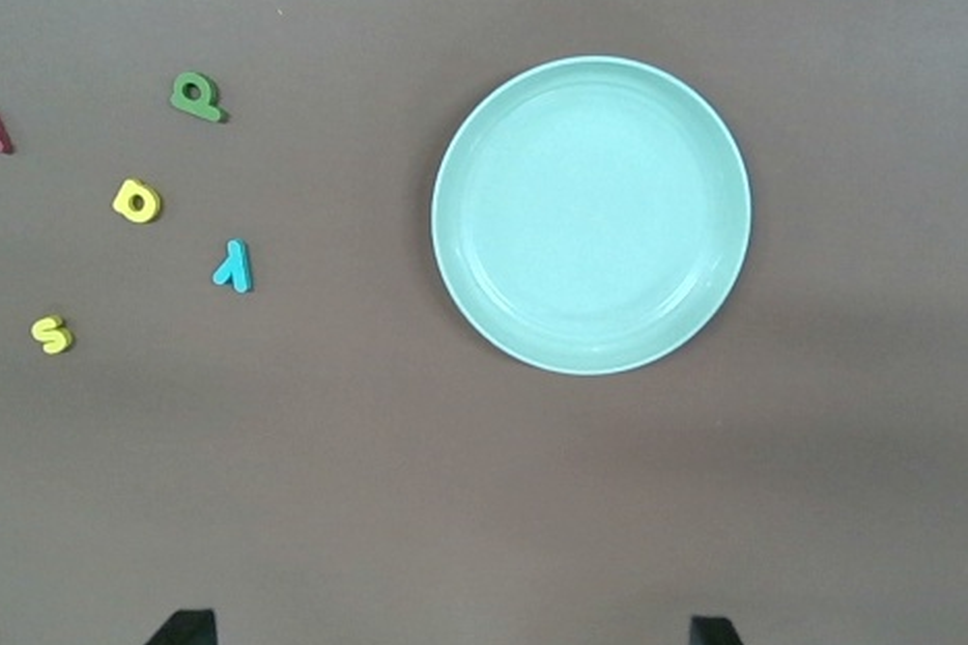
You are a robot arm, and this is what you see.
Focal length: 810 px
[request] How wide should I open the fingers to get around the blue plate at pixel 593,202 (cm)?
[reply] 19.7
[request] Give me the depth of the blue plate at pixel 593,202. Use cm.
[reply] 51.8
